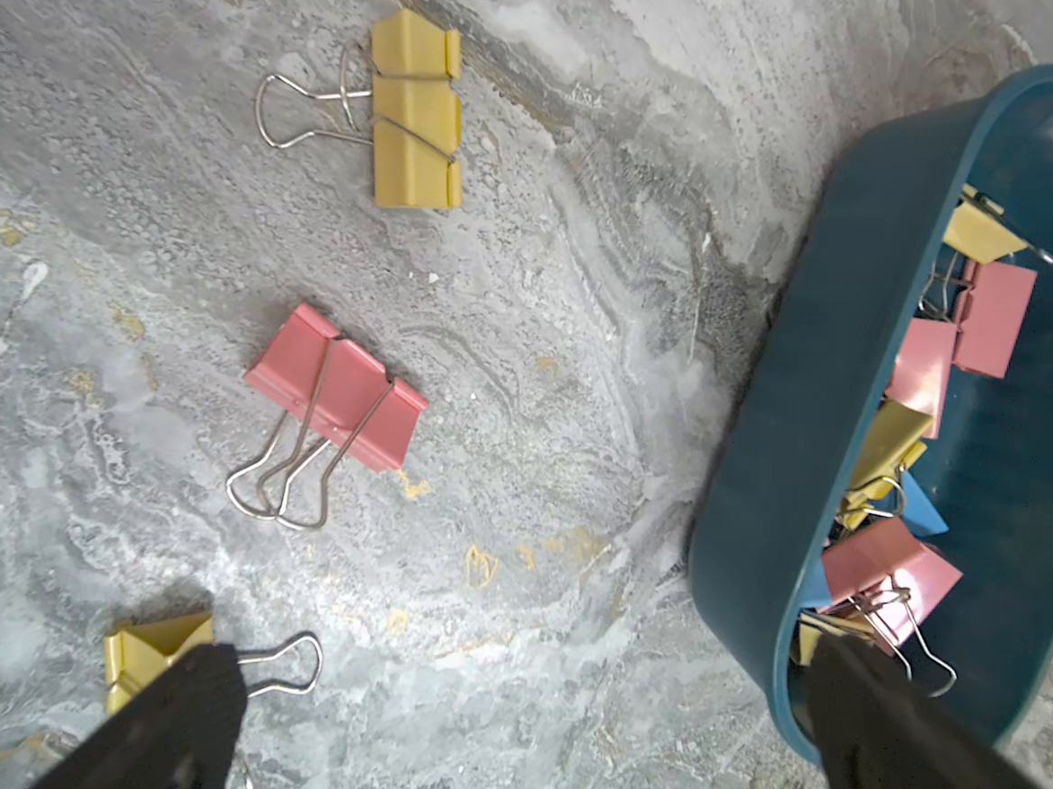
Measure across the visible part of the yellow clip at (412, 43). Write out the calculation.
Physical span ≈ 2.6 cm
Edges: (372, 43), (460, 43)
Apparent span = 460 - 372 = 88 px
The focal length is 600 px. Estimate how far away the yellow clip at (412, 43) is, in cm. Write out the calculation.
Distance from the camera = focal length * physical span / apparent span = 600 * 2.6 / 88 = 17.7 cm
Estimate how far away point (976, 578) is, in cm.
27.8
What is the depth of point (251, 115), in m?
0.173
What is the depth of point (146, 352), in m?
0.171
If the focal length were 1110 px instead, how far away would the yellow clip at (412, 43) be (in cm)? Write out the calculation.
Distance from the camera = focal length * physical span / apparent span = 1110 * 2.6 / 88 = 32.8 cm
